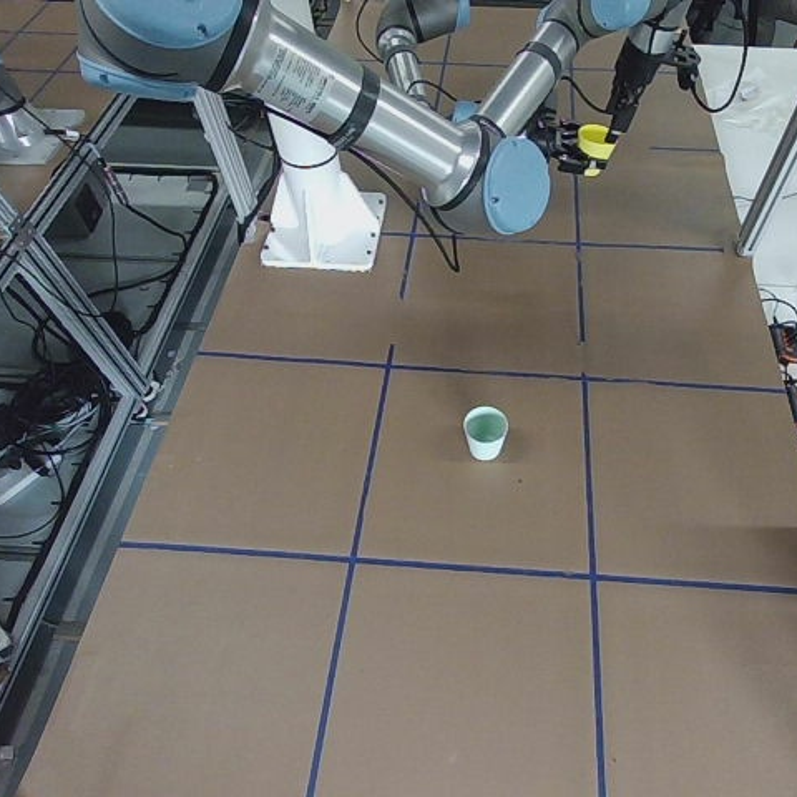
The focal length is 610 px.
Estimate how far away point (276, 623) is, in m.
0.968
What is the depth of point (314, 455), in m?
1.137
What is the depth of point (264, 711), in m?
0.896
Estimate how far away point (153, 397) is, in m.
2.200
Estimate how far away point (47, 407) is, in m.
1.967
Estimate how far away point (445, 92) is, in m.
1.848
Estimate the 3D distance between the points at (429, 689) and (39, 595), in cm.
138.5
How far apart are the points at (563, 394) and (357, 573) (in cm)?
51.7
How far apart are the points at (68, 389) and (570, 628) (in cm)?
188.3
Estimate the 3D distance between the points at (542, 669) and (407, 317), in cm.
75.2
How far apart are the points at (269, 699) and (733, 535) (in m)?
0.788
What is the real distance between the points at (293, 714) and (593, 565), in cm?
51.4
